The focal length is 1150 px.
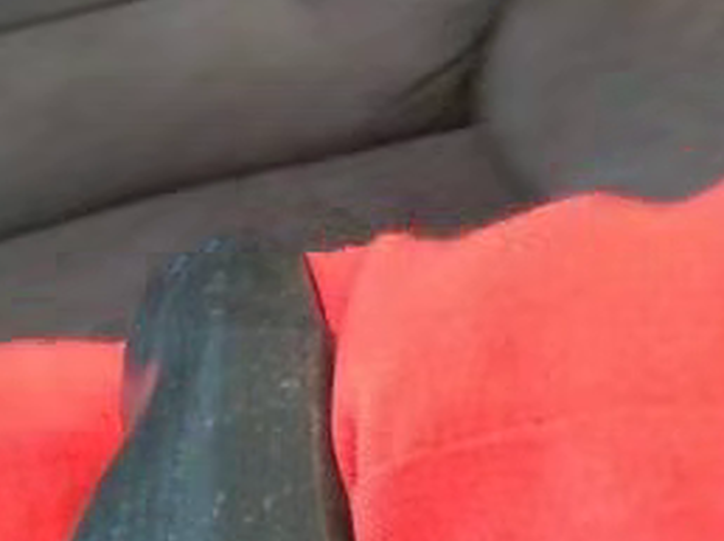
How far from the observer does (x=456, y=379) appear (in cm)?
6.6

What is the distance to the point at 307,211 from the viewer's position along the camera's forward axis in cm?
67.7

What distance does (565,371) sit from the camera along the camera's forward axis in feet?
0.214

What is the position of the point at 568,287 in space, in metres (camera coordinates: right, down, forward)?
(0.012, 0.001, 0.071)

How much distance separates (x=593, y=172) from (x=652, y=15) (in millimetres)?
95

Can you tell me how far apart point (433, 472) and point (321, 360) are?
11 millimetres

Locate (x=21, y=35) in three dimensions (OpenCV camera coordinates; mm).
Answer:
(-209, -144, 672)

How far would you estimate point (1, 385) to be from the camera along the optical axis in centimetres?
9.8

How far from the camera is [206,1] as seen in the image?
684mm

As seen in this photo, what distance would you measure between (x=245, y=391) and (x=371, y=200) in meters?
0.619

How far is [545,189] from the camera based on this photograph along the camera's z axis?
645mm

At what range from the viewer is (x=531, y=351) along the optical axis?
0.067 m

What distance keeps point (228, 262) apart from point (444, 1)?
2.126 feet

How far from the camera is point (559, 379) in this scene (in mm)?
65

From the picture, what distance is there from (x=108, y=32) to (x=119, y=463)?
649 millimetres

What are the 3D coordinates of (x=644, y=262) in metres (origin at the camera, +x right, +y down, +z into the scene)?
(0.017, -0.001, 0.072)

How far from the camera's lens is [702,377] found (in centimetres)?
6.4

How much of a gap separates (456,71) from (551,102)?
90mm
